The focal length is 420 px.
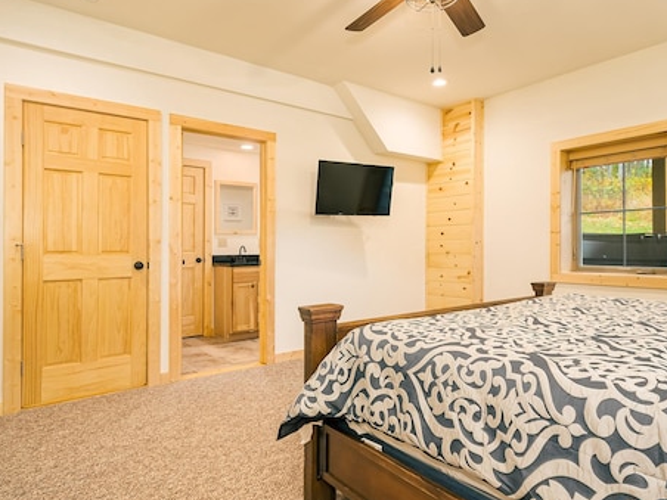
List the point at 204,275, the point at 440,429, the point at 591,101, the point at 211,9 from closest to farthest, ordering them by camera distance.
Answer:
1. the point at 440,429
2. the point at 211,9
3. the point at 591,101
4. the point at 204,275

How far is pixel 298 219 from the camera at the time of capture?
408 centimetres

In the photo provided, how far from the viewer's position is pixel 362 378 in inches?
58.5

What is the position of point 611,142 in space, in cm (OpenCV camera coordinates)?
(244, -94, 355)

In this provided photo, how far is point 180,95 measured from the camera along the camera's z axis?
11.3 feet

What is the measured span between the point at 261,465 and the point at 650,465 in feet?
5.73

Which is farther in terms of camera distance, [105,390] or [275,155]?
[275,155]

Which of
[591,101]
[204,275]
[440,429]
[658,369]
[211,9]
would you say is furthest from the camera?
[204,275]

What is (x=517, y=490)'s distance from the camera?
1.00 metres

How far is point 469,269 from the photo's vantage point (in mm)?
4443

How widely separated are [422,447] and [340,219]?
3.25 metres

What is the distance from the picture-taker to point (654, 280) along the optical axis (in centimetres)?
323

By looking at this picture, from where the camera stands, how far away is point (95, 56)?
10.1 feet

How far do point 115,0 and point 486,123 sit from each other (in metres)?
3.52

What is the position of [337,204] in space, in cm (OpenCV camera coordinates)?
(5, -45, 414)

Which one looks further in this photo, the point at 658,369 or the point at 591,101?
the point at 591,101

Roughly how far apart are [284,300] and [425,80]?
8.19 ft

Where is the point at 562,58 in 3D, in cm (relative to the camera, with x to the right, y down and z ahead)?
(194, -162, 344)

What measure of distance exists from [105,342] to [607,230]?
4.32 meters

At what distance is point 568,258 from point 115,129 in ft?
13.3

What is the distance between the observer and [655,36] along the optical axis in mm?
3044

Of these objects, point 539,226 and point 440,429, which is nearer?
point 440,429

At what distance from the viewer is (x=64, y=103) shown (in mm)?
2990
